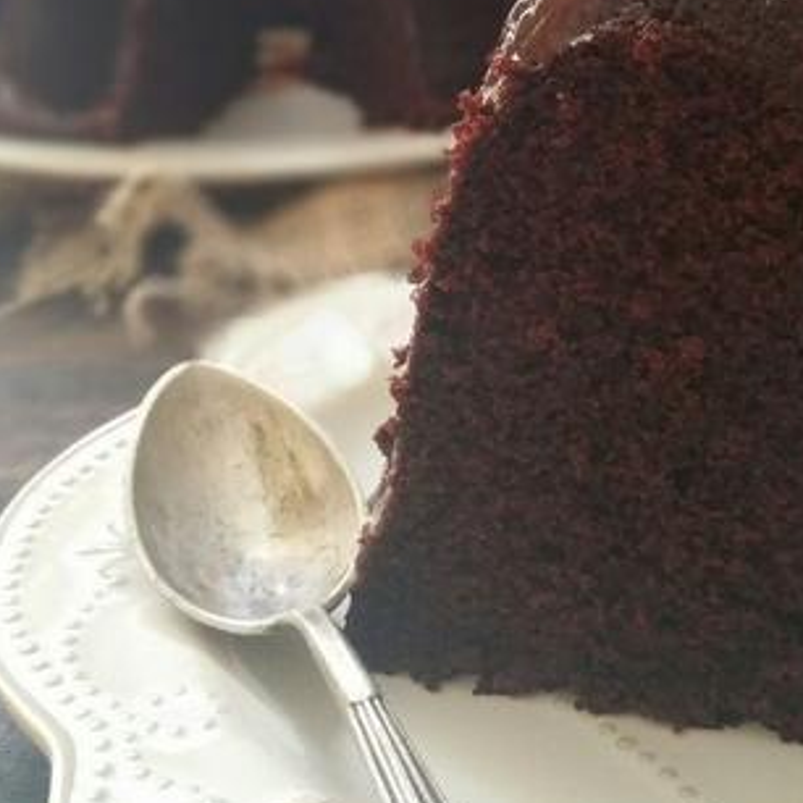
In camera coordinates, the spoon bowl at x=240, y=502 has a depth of 33 centimetres.
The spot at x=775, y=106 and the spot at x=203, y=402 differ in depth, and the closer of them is the spot at x=775, y=106.
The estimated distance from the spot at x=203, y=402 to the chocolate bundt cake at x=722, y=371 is 7 centimetres.
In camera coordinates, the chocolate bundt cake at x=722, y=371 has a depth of 30 centimetres.
